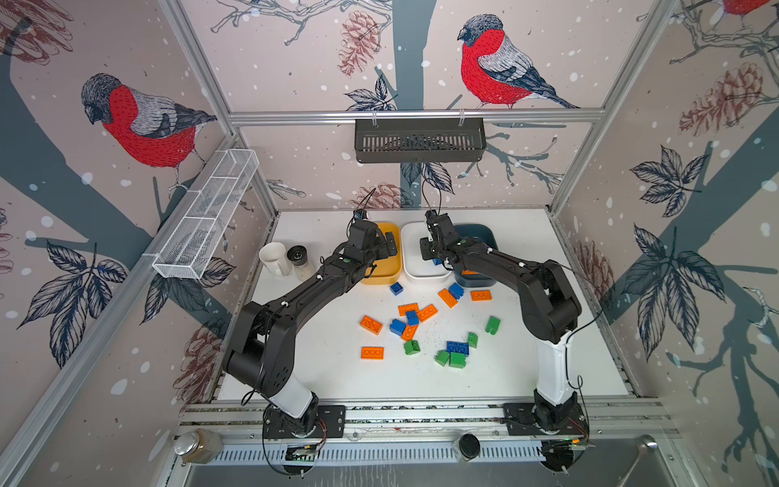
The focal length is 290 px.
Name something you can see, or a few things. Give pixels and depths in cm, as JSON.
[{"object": "orange lego", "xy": [475, 295], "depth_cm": 97.2}, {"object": "blue lego near yellow bin", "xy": [396, 287], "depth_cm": 97.9}, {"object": "green lego small", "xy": [472, 338], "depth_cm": 86.0}, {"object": "glass grinder black cap", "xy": [298, 253], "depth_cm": 95.1}, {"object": "green lego", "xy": [458, 359], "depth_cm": 83.6}, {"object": "orange lego", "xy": [371, 324], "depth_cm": 90.5}]
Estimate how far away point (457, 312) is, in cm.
94.6
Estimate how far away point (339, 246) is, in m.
0.70
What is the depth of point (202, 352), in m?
0.84
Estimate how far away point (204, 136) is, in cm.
86.9
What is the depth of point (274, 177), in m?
1.15
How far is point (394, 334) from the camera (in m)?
0.89
